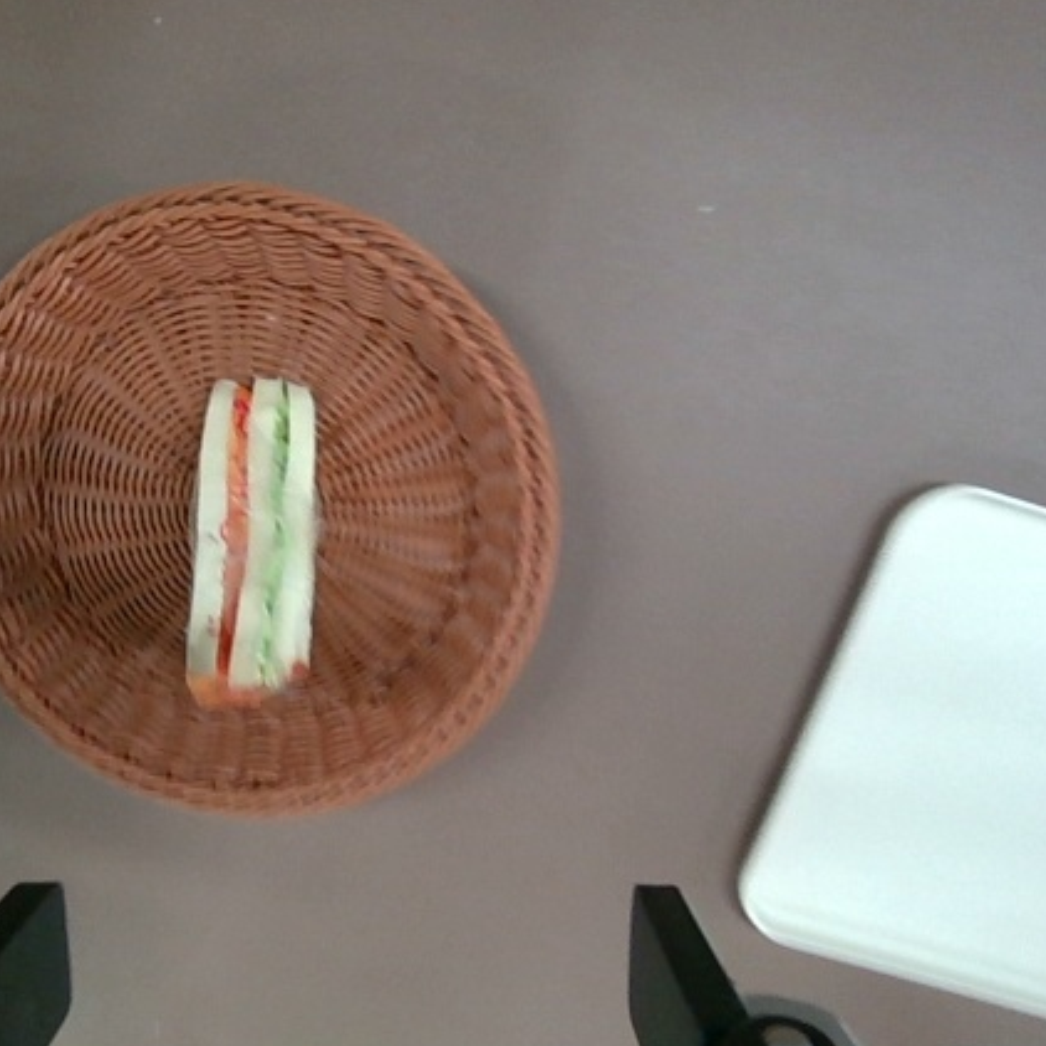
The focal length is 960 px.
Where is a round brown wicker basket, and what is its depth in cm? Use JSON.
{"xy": [53, 380], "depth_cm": 46.9}
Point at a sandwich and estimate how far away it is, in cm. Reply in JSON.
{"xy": [254, 576], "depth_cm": 40.3}
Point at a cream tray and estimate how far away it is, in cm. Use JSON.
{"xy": [1015, 777], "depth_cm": 50.7}
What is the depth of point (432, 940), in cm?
55.2
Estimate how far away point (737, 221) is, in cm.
44.9
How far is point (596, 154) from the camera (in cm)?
44.4
